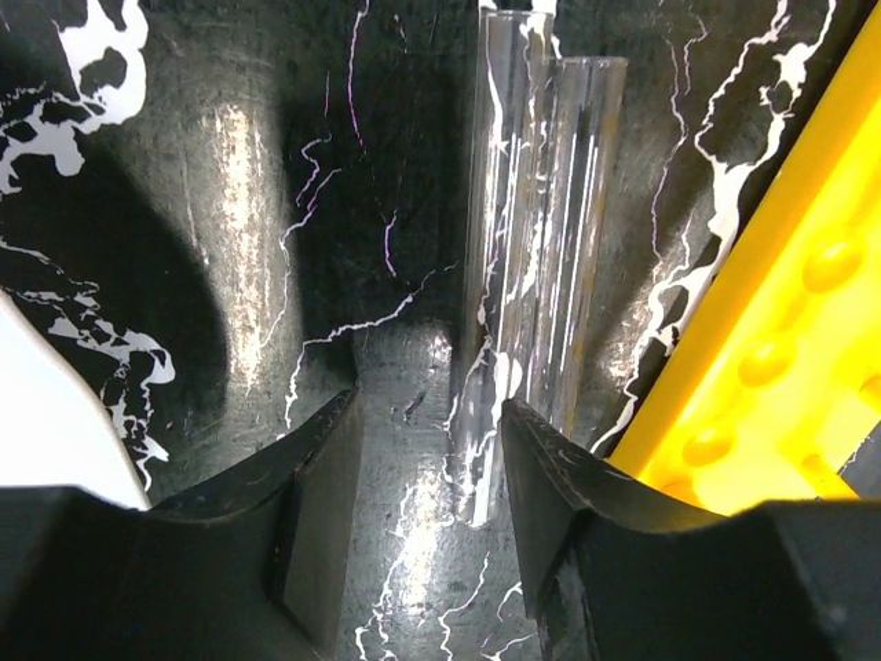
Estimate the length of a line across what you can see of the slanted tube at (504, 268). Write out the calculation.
Real size ~ 1.9 cm
Endpoints: (466, 266), (536, 271)
Size in the image = sqrt((536 - 466)**2 + (271 - 266)**2) = 70 px
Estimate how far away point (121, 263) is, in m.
0.130
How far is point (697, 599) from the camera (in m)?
0.048
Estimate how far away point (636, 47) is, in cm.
12.1
